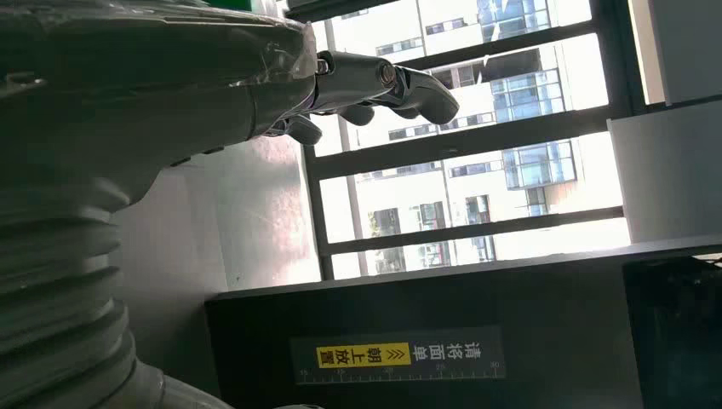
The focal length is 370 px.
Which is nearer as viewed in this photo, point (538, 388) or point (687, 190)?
point (538, 388)

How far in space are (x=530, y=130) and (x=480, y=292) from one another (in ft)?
5.474

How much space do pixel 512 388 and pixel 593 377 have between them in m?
0.060

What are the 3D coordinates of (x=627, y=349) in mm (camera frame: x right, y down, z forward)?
(196, 111, 270)

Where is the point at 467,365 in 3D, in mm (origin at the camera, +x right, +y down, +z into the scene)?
(84, 133, 296)

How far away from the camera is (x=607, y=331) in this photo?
27.2 cm

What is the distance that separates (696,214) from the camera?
4.902 feet

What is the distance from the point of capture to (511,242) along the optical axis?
1.808 m

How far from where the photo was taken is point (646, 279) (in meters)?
0.267

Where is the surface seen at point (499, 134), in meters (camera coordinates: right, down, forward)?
(0.663, -0.326, 1.782)

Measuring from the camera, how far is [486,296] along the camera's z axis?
0.960 ft

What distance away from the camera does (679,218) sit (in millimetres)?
1509

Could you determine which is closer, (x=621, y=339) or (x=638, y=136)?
(x=621, y=339)

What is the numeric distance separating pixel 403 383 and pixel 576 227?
1.733 meters

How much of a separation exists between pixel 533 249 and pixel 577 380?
1653mm

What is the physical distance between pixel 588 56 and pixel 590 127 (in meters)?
0.346

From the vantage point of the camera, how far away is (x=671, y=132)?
5.107 feet

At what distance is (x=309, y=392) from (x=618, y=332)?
0.257 meters

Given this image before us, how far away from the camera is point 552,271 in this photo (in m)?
0.282

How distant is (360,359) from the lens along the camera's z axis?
1.038 feet

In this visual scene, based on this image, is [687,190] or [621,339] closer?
[621,339]
